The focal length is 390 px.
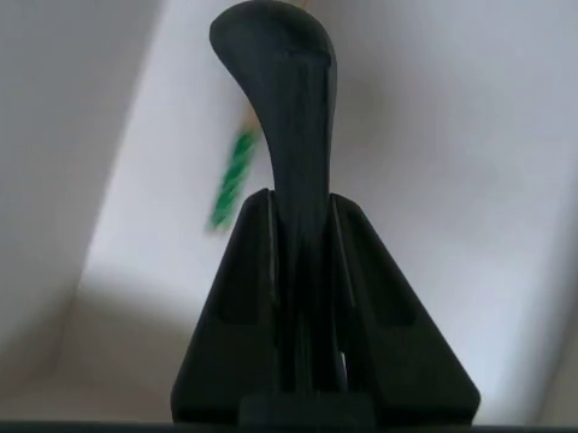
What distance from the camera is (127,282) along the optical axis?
29.8cm

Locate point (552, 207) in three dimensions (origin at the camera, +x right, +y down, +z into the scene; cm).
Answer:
(18.4, -0.6, 28.2)

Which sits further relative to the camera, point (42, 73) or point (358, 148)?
point (358, 148)

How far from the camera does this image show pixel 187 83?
27.9cm

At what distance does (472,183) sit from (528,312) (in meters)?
0.10

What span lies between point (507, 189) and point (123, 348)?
0.31 m

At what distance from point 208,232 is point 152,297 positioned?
0.07 m

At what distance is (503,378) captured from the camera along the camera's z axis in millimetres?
293

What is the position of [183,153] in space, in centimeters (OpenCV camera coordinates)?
(-7.8, -4.7, 28.7)

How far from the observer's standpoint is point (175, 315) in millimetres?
298

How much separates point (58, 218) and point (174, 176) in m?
0.08

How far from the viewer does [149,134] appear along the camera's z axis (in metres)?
0.28

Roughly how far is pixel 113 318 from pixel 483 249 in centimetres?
28.3

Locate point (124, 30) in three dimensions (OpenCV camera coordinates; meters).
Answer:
(-0.106, -0.120, 0.246)

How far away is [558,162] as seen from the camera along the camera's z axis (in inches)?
10.84

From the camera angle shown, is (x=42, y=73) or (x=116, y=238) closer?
(x=42, y=73)

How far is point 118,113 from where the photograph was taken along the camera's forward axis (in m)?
0.27

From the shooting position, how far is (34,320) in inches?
10.19

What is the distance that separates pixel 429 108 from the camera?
279 millimetres

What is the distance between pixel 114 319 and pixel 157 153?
134 millimetres

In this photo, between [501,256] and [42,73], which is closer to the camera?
[42,73]
